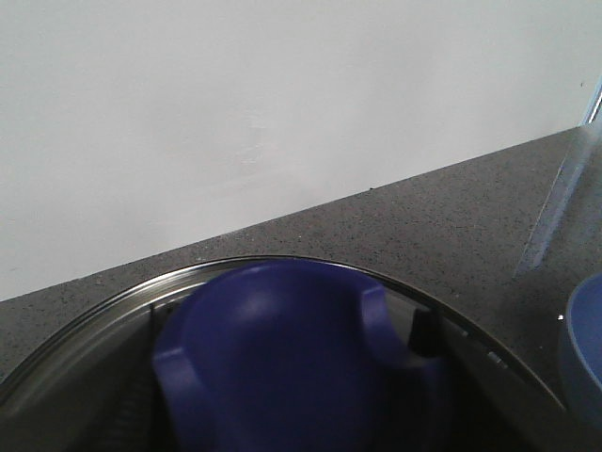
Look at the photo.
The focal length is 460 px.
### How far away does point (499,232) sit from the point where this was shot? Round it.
Roughly 18 in from the viewpoint.

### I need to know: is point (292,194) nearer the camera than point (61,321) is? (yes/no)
No

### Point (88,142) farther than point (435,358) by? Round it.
It's 9 in deeper.

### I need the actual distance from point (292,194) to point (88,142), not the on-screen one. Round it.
The distance is about 8 in.

